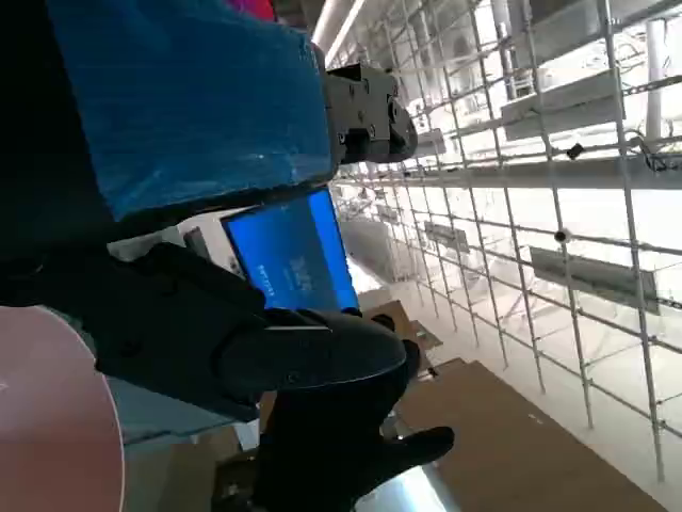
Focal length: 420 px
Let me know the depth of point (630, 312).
2.99 m.

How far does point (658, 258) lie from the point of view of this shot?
2.67 m.

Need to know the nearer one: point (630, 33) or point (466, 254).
Point (630, 33).

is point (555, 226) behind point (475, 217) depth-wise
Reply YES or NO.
NO.

